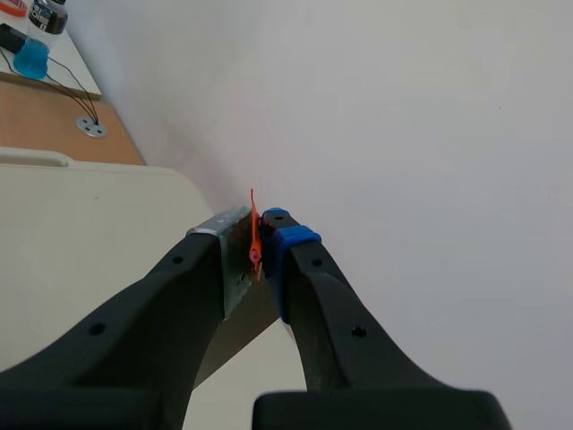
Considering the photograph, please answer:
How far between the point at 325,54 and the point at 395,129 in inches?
7.75

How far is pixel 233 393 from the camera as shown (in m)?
0.431

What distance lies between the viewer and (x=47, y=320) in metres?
0.351

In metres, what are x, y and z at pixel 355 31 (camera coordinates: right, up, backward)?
(0.111, 0.317, -0.609)

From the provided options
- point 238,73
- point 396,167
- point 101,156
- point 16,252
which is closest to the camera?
point 16,252

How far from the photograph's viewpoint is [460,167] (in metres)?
0.543

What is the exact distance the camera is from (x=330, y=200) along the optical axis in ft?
2.181

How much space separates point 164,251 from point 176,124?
0.469 meters

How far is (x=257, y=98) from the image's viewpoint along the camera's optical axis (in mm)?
735

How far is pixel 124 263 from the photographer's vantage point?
0.453 m

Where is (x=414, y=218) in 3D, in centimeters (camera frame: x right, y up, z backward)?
(20.5, -0.9, -58.5)

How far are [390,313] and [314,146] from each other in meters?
0.338

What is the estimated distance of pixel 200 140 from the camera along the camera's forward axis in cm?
83.5

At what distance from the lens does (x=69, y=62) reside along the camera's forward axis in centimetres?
99.5

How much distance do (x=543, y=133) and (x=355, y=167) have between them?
282mm

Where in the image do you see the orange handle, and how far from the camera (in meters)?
(255,235), 0.126 meters

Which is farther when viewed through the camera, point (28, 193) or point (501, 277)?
point (501, 277)

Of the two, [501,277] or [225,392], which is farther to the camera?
[501,277]
